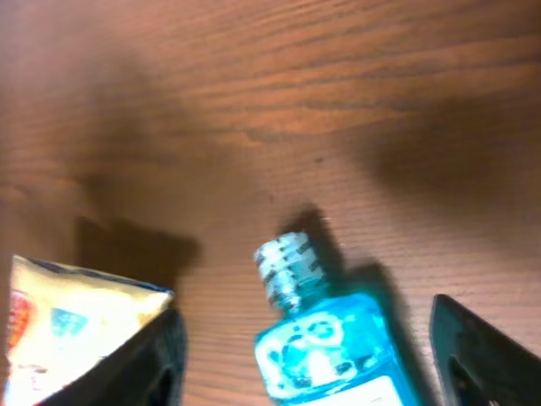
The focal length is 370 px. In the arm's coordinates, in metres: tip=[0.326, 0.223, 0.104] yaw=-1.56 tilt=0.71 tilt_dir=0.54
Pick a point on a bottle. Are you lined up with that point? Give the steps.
Bottle: pixel (326, 353)
Going straight down, the gripper lands at: (373, 302)
Offset right in the picture ~ -0.018 m
Offset up in the picture ~ -0.022 m
Picture right, in the arm's axes = (cos(yaw), sin(yaw)) = (cos(-1.56), sin(-1.56)) = (0.011, -1.000)
Picture up, in the arm's axes = (-sin(yaw), cos(yaw)) = (1.000, 0.011)
Move = offset right * picture right + offset up * picture up = -0.018 * (0.011, -1.000) + (-0.022) * (1.000, 0.011) = (-0.022, 0.018) m
Target = tip + move = (0.326, 0.223) + (-0.022, 0.018) = (0.304, 0.241) m
Length of the move = sqrt((-0.022)**2 + 0.018**2) = 0.028 m
Lined up (within 0.02 m)? 0.028 >= 0.02, so no
